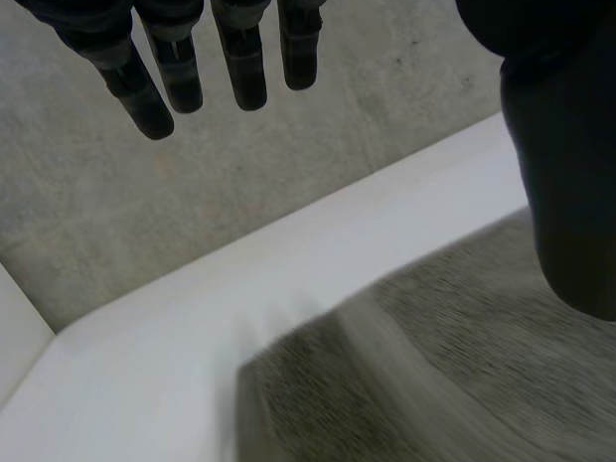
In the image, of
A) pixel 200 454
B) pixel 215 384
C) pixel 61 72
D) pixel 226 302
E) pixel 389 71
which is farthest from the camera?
pixel 389 71

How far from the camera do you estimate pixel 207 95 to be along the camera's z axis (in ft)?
1.866

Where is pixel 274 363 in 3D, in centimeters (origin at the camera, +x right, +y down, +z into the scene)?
(-2.3, 9.2, 27.1)

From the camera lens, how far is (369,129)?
0.646 m

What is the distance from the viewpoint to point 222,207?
610mm

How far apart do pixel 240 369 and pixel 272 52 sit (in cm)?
47.3

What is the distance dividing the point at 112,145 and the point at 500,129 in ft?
1.851

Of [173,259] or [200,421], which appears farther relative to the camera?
[173,259]

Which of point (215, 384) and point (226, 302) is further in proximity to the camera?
point (226, 302)

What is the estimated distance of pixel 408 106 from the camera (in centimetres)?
65.6

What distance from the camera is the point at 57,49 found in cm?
51.0

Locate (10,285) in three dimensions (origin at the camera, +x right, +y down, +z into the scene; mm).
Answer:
(-408, 75, 532)

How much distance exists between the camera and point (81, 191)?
0.554 meters

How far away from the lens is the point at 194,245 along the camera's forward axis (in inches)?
24.06

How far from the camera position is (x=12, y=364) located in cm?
45.9

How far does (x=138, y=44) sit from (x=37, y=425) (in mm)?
466

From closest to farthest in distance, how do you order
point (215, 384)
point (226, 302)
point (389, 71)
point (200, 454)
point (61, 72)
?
point (200, 454)
point (215, 384)
point (226, 302)
point (61, 72)
point (389, 71)

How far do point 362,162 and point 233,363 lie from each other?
1.460 ft

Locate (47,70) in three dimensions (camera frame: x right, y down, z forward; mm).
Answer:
(-342, -211, 512)

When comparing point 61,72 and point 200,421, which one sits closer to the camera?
point 200,421

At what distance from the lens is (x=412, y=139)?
67.0 centimetres

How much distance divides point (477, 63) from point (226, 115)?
17.36 inches

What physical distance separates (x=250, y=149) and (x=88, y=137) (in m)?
0.225
